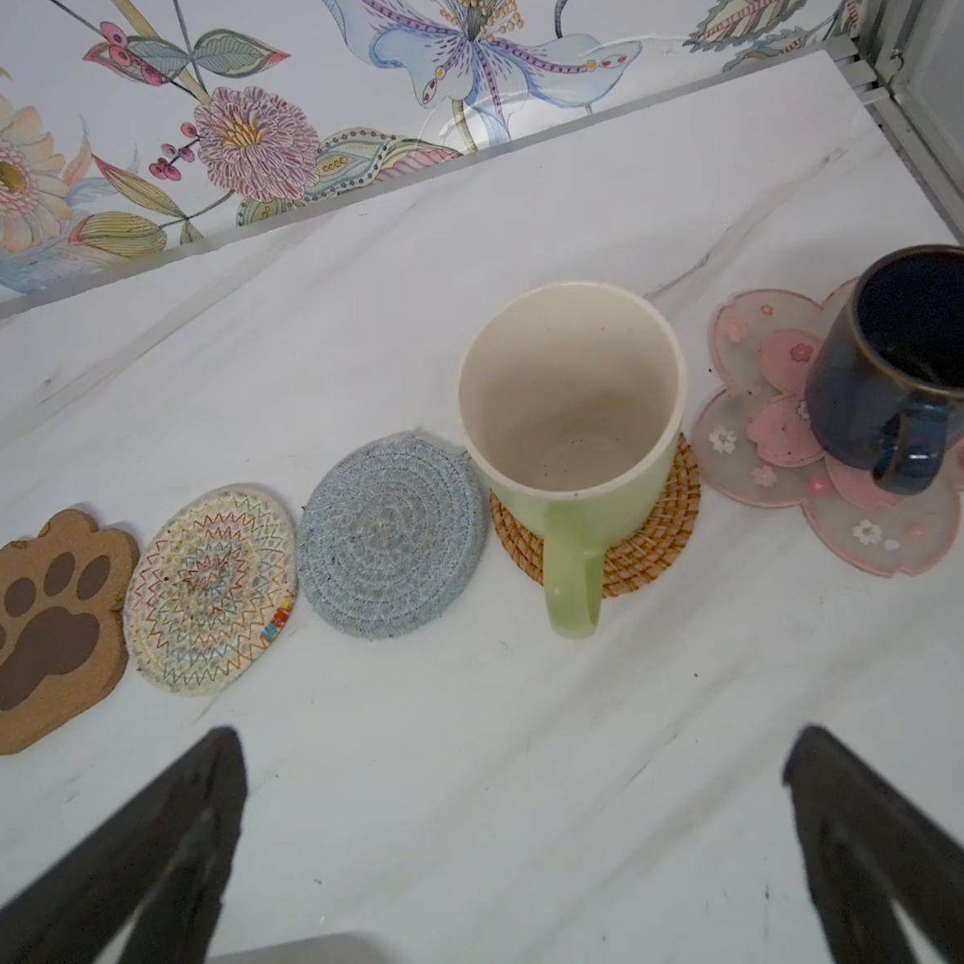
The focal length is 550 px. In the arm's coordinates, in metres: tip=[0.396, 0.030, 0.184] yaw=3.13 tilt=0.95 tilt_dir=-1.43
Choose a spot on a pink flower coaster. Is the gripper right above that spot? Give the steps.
Pink flower coaster: pixel (763, 458)
Going straight down, the gripper lands at: (584, 747)
Offset right in the picture ≈ 0.098 m
Offset up in the picture ≈ 0.120 m
Picture right, in the arm's axes = (cos(yaw), sin(yaw)) = (cos(3.13), sin(3.13)) = (-1.000, 0.012)
Picture up, in the arm's axes = (-sin(yaw), cos(yaw)) = (-0.012, -1.000)
Move = offset right × picture right + offset up × picture up = 0.098 × (-1.000, 0.012) + 0.120 × (-0.012, -1.000) = (-0.099, -0.119) m
Goal = tip + move = (0.396, 0.030) + (-0.099, -0.119) = (0.297, -0.089) m
Distance to move = √((-0.099)² + (-0.119)²) = 0.155 m
Lined up (within 0.02 m)? 0.155 ≥ 0.02, so no
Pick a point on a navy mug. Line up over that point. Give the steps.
Navy mug: pixel (938, 339)
Going straight down, the gripper lands at: (584, 747)
Offset right in the picture ≈ 0.163 m
Offset up in the picture ≈ 0.144 m
Picture right, in the arm's axes = (cos(yaw), sin(yaw)) = (cos(3.13), sin(3.13)) = (-1.000, 0.012)
Picture up, in the arm's axes = (-sin(yaw), cos(yaw)) = (-0.012, -1.000)
Move = offset right × picture right + offset up × picture up = 0.163 × (-1.000, 0.012) + 0.144 × (-0.012, -1.000) = (-0.165, -0.142) m
Goal = tip + move = (0.396, 0.030) + (-0.165, -0.142) = (0.231, -0.112) m
Distance to move = √((-0.165)² + (-0.142)²) = 0.218 m
Lined up before the move (within 0.02 m)? 0.218 ≥ 0.02, so no
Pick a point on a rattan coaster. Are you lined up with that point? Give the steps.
Rattan coaster: pixel (638, 561)
Going straight down, the gripper lands at: (584, 747)
Offset right in the picture ≈ 0.031 m
Offset up in the picture ≈ 0.075 m
Picture right, in the arm's axes = (cos(yaw), sin(yaw)) = (cos(3.13), sin(3.13)) = (-1.000, 0.012)
Picture up, in the arm's axes = (-sin(yaw), cos(yaw)) = (-0.012, -1.000)
Move = offset right × picture right + offset up × picture up = 0.031 × (-1.000, 0.012) + 0.075 × (-0.012, -1.000) = (-0.032, -0.075) m
Goal = tip + move = (0.396, 0.030) + (-0.032, -0.075) = (0.364, -0.045) m
Distance to move = √((-0.032)² + (-0.075)²) = 0.082 m
Lined up (within 0.02 m)? 0.082 ≥ 0.02, so no
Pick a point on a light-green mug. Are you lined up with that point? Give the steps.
Light-green mug: pixel (571, 373)
Going straight down, the gripper lands at: (584, 747)
Offset right in the picture ≈ 0.008 m (measured in the arm's xy plane; from this camera angle, the point appears left of the landing spot)
Offset up in the picture ≈ 0.138 m
Picture right, in the arm's axes = (cos(yaw), sin(yaw)) = (cos(3.13), sin(3.13)) = (-1.000, 0.012)
Picture up, in the arm's axes = (-sin(yaw), cos(yaw)) = (-0.012, -1.000)
Move = offset right × picture right + offset up × picture up = 0.008 × (-1.000, 0.012) + 0.138 × (-0.012, -1.000) = (-0.010, -0.138) m
Goal = tip + move = (0.396, 0.030) + (-0.010, -0.138) = (0.386, -0.108) m
Distance to move = √((-0.010)² + (-0.138)²) = 0.138 m
Lined up (within 0.02 m)? 0.138 ≥ 0.02, so no
